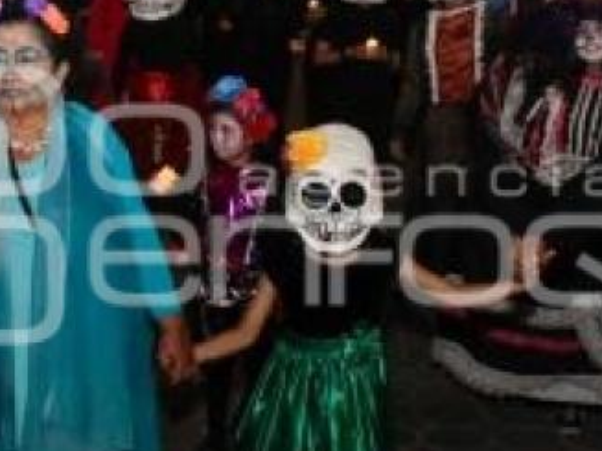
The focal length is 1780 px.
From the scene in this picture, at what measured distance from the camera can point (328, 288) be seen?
5.13m

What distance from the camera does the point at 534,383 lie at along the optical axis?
755cm

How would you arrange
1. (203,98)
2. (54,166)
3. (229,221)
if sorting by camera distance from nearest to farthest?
(54,166) < (229,221) < (203,98)

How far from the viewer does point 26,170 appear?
15.4 feet

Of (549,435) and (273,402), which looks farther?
(549,435)

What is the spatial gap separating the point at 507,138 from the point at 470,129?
4.22 feet

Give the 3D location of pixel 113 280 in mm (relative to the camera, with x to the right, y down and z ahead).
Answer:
(-500, 147, 4740)

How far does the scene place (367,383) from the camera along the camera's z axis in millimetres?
5168

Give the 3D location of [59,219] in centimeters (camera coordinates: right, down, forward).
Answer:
(-64, -1, 471)

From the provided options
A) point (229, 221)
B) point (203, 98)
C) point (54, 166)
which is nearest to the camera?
point (54, 166)

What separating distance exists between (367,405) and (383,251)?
18.0 inches

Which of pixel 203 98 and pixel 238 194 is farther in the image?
pixel 203 98

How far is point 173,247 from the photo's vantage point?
7.67m

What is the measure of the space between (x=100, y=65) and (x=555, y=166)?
2.61 m

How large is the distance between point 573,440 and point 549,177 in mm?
1194

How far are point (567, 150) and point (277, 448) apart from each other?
3.07 m

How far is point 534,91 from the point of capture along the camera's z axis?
795 centimetres

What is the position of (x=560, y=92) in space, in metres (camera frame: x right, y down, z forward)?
(1.13, -0.58, 7.78)

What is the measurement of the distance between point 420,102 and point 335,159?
480cm

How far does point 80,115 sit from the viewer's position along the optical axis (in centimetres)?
484

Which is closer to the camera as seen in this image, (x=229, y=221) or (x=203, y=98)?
(x=229, y=221)

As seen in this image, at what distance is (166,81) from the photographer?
9.56 meters

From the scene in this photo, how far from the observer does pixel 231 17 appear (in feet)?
44.4
